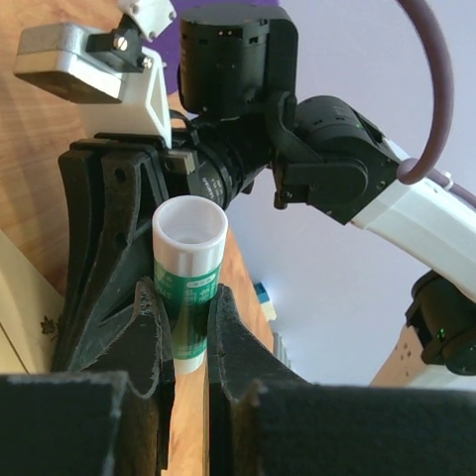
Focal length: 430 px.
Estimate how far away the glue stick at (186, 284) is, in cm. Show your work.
True span: about 1.8 cm
Endpoints: (155, 284), (217, 284)
Apparent span = 217 - 155 = 62 px
Depth = focal length * true span / apparent span = 430 * 1.8 / 62 = 12.5 cm
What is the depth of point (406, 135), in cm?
76.7
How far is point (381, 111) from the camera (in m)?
0.763
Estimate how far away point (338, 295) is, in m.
0.879
